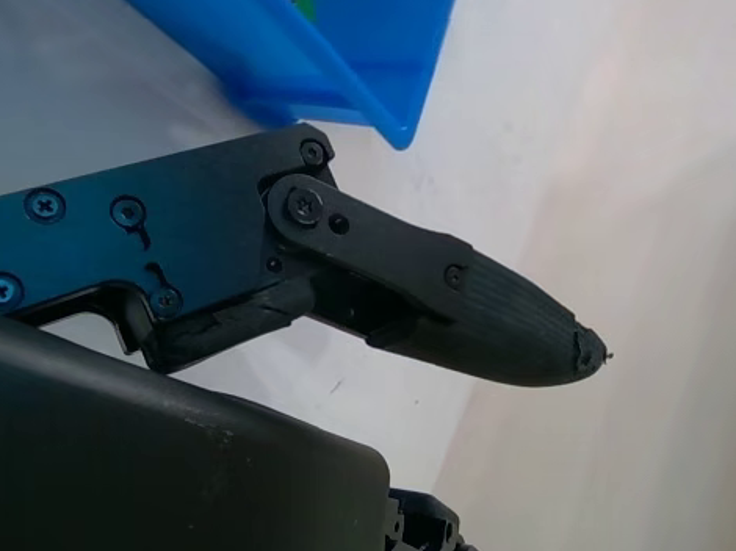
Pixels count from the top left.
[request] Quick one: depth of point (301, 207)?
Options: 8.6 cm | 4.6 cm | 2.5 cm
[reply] 8.6 cm
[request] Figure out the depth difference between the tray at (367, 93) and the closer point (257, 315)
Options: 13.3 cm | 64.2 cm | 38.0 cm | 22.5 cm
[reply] 13.3 cm
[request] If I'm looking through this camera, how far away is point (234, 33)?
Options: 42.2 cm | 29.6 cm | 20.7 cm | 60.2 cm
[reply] 20.7 cm
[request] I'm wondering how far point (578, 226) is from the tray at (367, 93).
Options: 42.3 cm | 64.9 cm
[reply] 64.9 cm
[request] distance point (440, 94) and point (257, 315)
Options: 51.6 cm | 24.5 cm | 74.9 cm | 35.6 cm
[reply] 35.6 cm
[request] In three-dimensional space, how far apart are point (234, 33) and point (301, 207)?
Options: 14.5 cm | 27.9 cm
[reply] 14.5 cm
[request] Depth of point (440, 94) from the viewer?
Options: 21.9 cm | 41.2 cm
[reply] 41.2 cm
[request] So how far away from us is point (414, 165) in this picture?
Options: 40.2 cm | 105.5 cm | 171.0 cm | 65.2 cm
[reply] 40.2 cm
